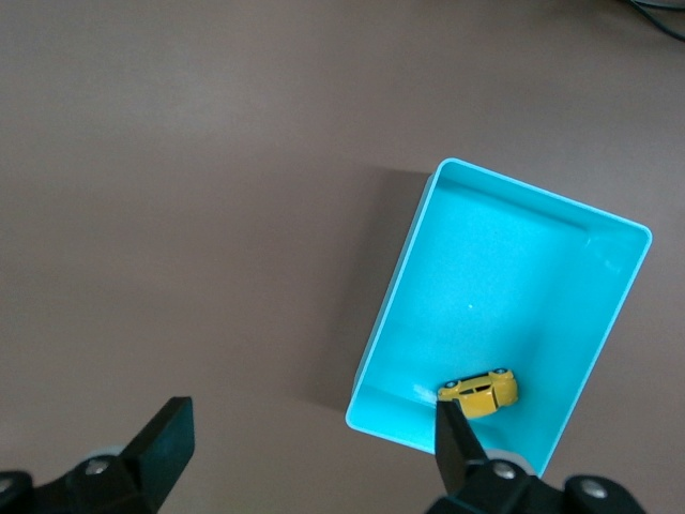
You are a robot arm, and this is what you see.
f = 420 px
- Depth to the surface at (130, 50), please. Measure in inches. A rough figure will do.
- 20 in.
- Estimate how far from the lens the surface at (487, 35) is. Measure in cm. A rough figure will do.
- 49 cm.
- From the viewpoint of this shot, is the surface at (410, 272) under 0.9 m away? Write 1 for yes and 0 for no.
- 1
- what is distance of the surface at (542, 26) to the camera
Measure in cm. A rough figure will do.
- 49 cm.
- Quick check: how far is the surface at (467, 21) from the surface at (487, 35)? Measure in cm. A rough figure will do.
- 3 cm.
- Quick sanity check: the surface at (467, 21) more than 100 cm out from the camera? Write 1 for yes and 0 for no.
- 0
